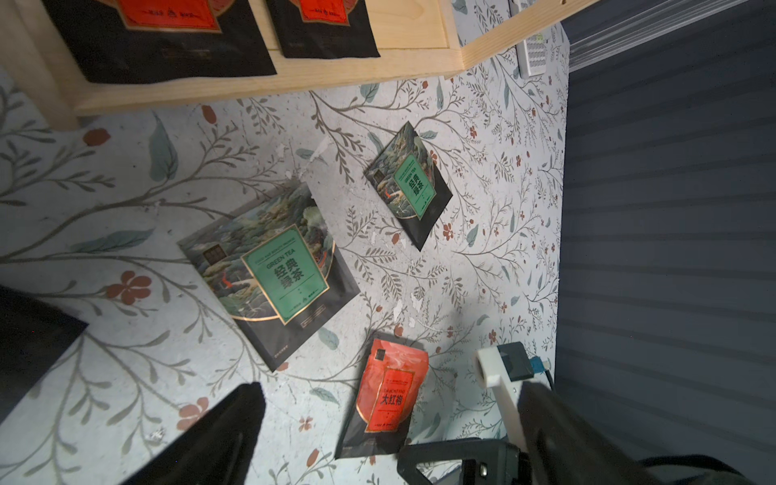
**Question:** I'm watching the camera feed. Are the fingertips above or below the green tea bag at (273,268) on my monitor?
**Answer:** The fingertips appear below the green tea bag at (273,268) in the image.

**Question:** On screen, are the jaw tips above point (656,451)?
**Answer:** Yes.

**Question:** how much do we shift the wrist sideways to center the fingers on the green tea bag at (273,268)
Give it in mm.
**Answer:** About 72 mm to the left.

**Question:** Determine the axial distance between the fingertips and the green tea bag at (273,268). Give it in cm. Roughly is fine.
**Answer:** Estimated 8 cm.

